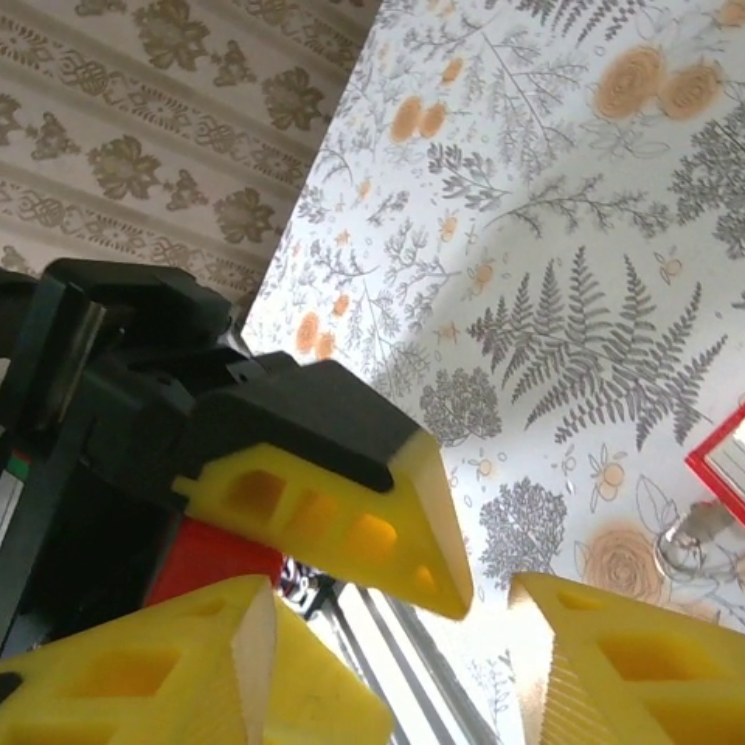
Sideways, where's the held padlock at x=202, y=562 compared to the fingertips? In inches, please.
Left by 1.4in.
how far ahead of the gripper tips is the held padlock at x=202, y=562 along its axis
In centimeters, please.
2.1cm.
